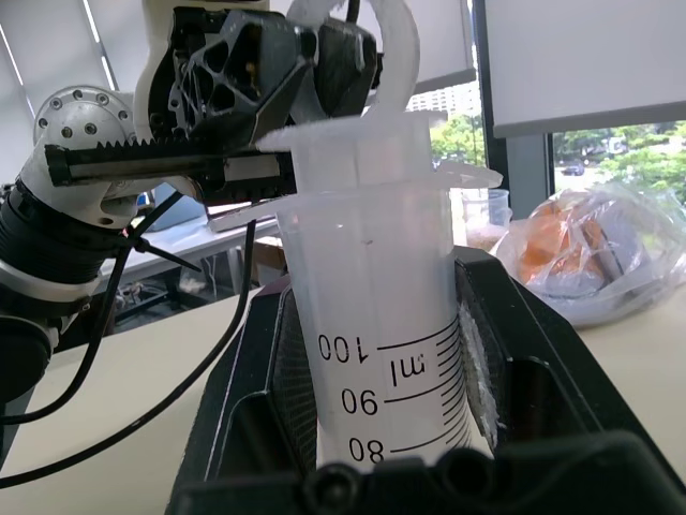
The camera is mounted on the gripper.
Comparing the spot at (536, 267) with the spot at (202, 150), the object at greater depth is the spot at (536, 267).
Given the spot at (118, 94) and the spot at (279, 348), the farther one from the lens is the spot at (118, 94).
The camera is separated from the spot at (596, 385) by 61 millimetres.
